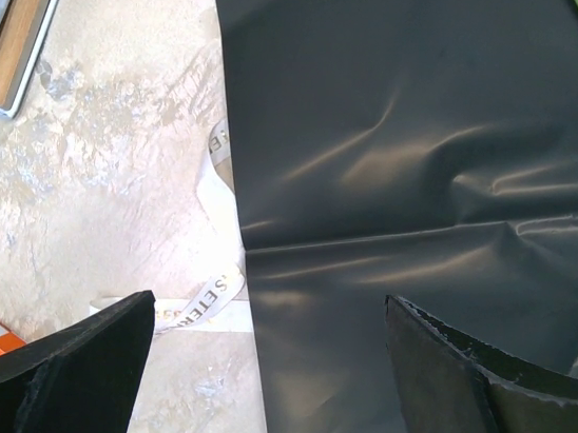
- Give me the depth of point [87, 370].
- 3.8 in
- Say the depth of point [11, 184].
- 13.1 in
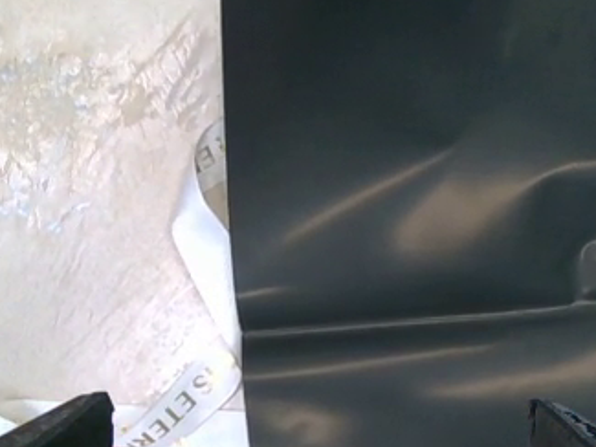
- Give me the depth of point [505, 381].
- 12.4 in
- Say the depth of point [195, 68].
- 13.8 in
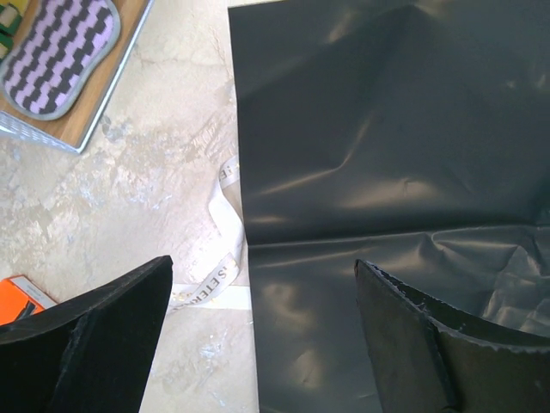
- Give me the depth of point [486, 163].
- 13.5 in
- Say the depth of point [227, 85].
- 14.4 in
